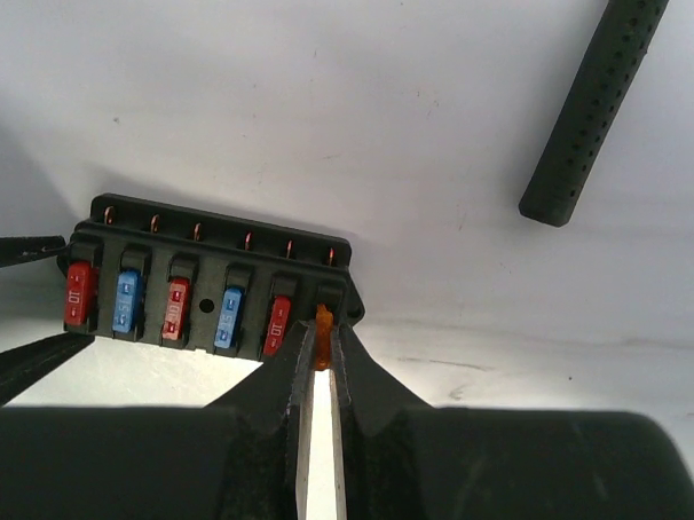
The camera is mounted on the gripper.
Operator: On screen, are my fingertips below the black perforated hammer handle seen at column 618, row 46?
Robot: Yes.
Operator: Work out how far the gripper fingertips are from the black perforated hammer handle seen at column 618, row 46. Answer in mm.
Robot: Approximately 140 millimeters.
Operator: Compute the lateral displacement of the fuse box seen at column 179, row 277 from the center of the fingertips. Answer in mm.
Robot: Left: 46 millimeters.
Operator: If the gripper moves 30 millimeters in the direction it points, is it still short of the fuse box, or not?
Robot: No.
